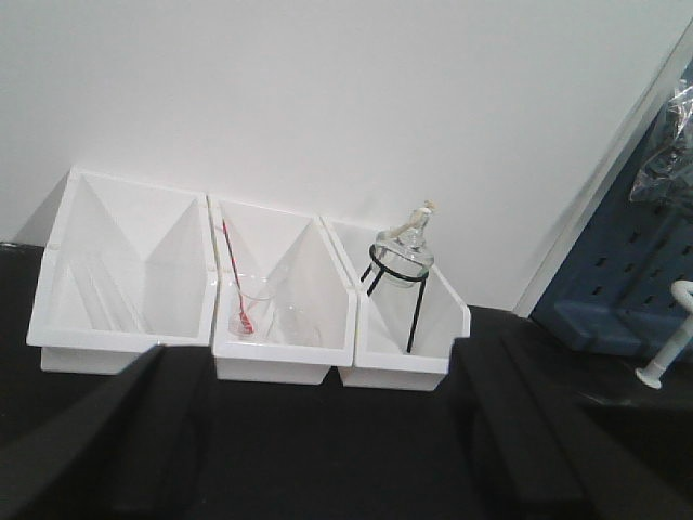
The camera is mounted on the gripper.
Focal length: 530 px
Relative to the camera, point column 207, row 187 sits at a depth of 68 cm.
From the viewpoint of this photo, point column 353, row 52 is 64 cm away.
The range from the camera to point column 672, row 251 is 95 cm.
A string stretched from point column 353, row 52 to point column 182, row 55 would measure 20 cm.
